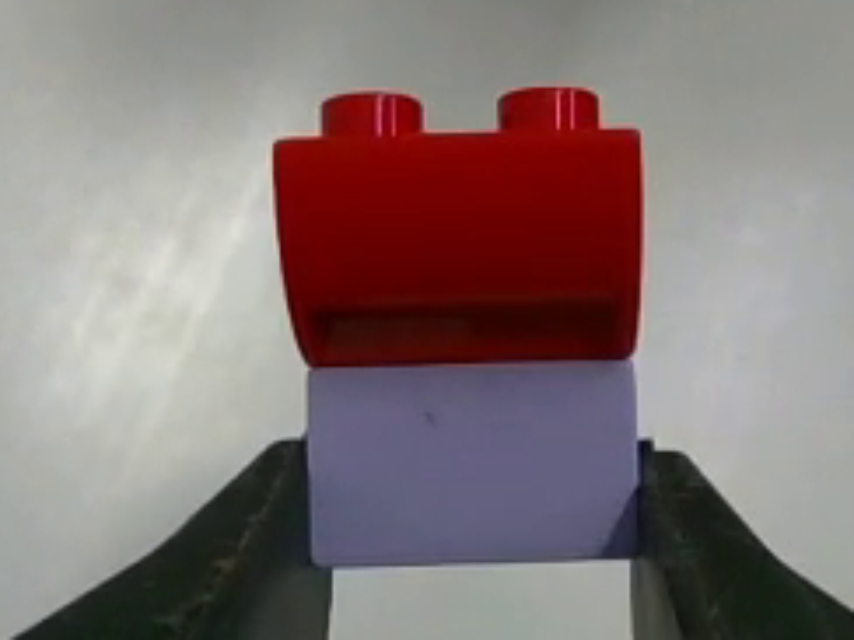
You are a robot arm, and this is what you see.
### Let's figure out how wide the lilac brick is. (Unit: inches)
0.7 inches

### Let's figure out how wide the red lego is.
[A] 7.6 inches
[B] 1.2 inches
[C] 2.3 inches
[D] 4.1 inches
B

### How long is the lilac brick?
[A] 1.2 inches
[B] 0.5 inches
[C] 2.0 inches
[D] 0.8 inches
A

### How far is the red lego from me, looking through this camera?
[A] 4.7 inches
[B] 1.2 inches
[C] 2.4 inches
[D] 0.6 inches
A

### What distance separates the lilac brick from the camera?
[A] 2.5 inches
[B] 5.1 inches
B

